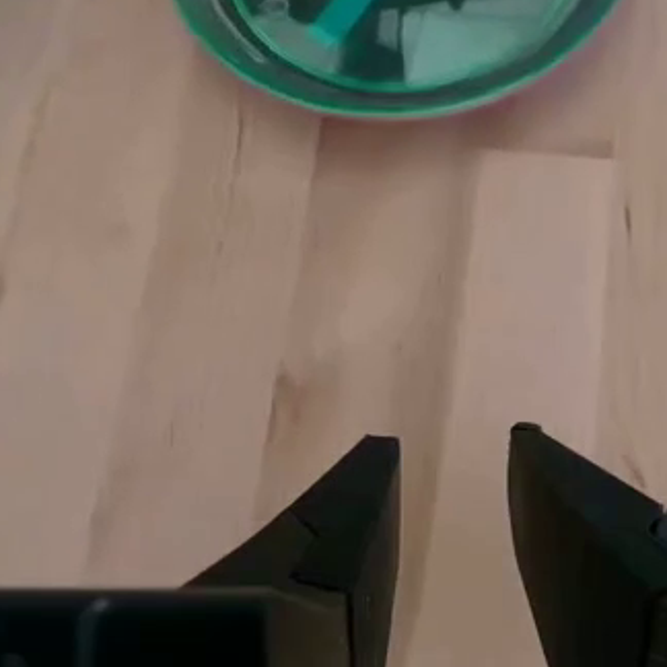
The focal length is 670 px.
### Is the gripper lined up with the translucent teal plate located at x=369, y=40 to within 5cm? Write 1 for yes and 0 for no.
0

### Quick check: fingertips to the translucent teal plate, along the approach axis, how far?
I'd say 13.5cm.

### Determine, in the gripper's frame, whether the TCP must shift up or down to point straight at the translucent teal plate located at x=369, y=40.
The gripper should go up.

